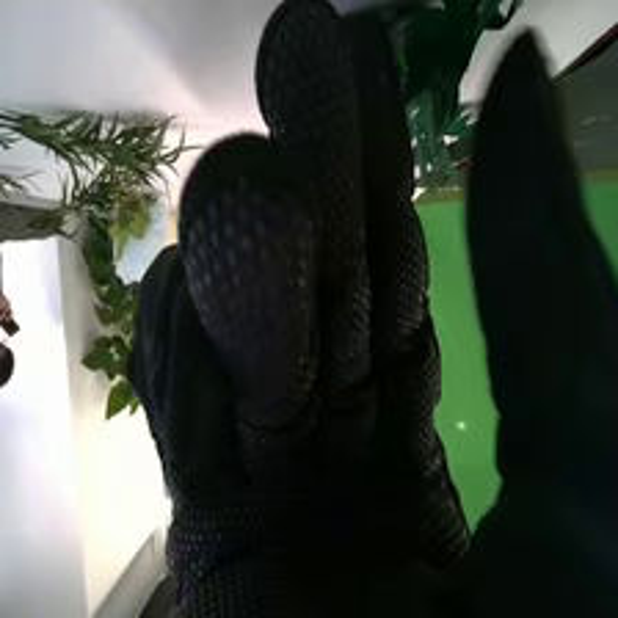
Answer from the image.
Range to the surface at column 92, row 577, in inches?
The camera is 99.8 in from the surface at column 92, row 577.
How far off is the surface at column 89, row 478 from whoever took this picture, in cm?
Its depth is about 253.0 cm.
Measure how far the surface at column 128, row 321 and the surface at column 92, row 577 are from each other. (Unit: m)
Roughly 1.211 m.
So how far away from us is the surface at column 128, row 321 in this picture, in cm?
Looks like 265.8 cm.
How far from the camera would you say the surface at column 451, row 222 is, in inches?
Estimated at 49.3 in.
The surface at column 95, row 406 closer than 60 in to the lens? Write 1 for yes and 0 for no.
0
